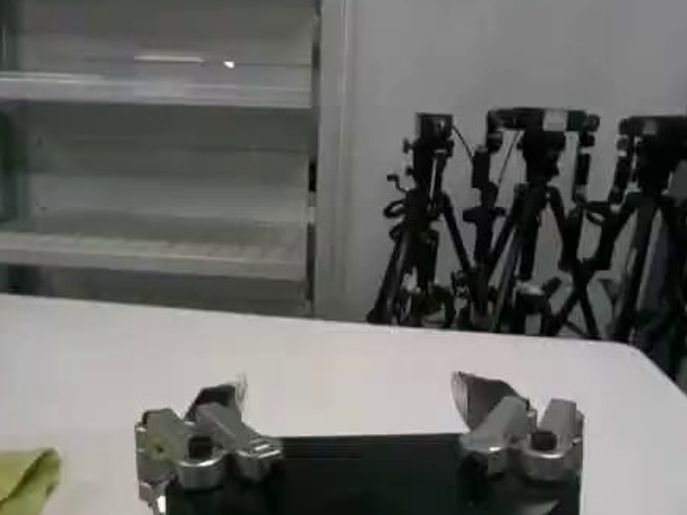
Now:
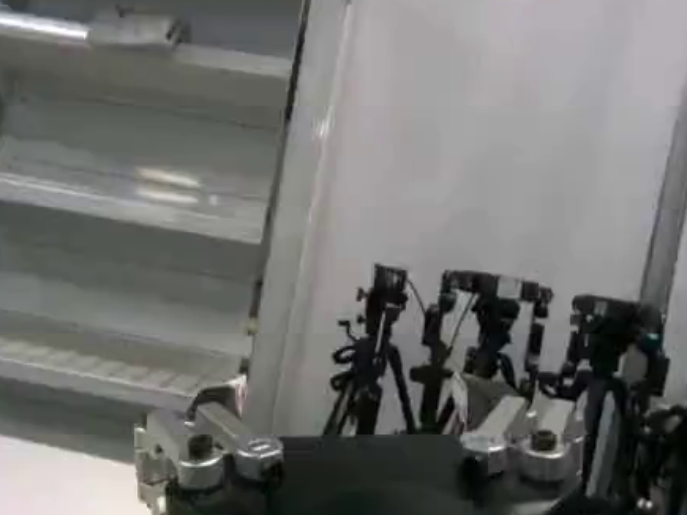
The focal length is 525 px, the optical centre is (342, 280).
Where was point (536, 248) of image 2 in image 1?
[577, 76]
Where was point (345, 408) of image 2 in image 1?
[403, 256]
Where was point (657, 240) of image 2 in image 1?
out of view
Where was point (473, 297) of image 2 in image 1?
[517, 134]
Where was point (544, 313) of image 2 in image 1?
[590, 142]
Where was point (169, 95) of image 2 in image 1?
out of view
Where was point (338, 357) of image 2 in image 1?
[389, 212]
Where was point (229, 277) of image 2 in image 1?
[276, 147]
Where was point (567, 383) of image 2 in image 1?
[615, 209]
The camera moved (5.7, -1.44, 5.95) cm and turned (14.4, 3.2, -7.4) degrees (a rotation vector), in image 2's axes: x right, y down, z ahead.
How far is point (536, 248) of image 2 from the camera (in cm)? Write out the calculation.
Match in image 1: (577, 76)
Lens distortion: small
Corrected for the turn = (577, 76) rotated by (-14.4, -3.2, 7.4) degrees = (545, 247)
Shift in x = 545 - 536 = 9 px, too small to triangulate
Depth by eye: about 158.3 cm
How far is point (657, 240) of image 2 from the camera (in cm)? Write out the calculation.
Match in image 1: out of view, so can't triangulate
Depth by eye: about 156.9 cm
